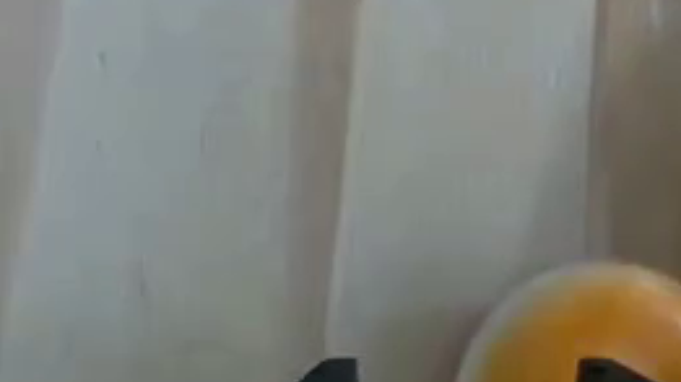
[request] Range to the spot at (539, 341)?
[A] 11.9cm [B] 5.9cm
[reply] [A] 11.9cm
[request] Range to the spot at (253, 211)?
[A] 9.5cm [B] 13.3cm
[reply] [B] 13.3cm
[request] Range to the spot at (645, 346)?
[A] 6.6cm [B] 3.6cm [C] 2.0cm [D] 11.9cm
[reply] [D] 11.9cm
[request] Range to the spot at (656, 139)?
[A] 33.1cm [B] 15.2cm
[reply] [B] 15.2cm
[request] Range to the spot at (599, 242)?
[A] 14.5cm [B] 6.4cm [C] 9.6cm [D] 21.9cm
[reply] [A] 14.5cm
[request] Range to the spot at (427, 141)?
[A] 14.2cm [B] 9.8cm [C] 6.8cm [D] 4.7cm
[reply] [A] 14.2cm
